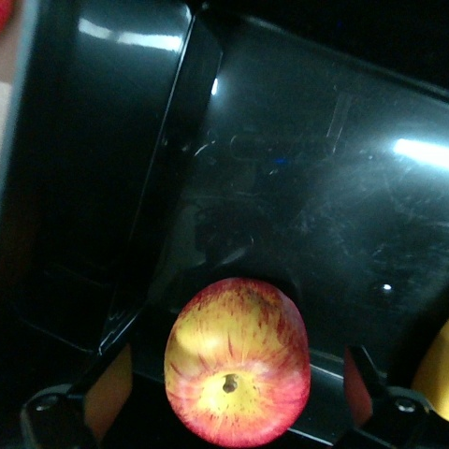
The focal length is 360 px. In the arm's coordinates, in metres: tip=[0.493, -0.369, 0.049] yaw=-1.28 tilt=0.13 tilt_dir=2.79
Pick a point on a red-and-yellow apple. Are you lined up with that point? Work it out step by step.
Red-and-yellow apple: at (237, 374)
Going straight down, the gripper lands at: (237, 365)
Gap right in the image ≈ 0.002 m
Gap up in the image ≈ 0.003 m
Image right, in the arm's axes = (cos(yaw), sin(yaw)) = (cos(-1.28), sin(-1.28)) = (0.287, -0.958)
Image up, in the arm's axes = (-sin(yaw), cos(yaw)) = (0.958, 0.287)
Move = gap right * image right + gap up * image up = 0.002 * (0.287, -0.958) + 0.003 * (0.958, 0.287) = (0.003, -0.001) m
Goal = tip + move = (0.493, -0.369) + (0.003, -0.001) = (0.496, -0.370) m
Length of the move = sqrt(0.003^2 + (-0.001)^2) = 0.003 m
Lined up (within 0.02 m)? 0.003 < 0.02, so yes
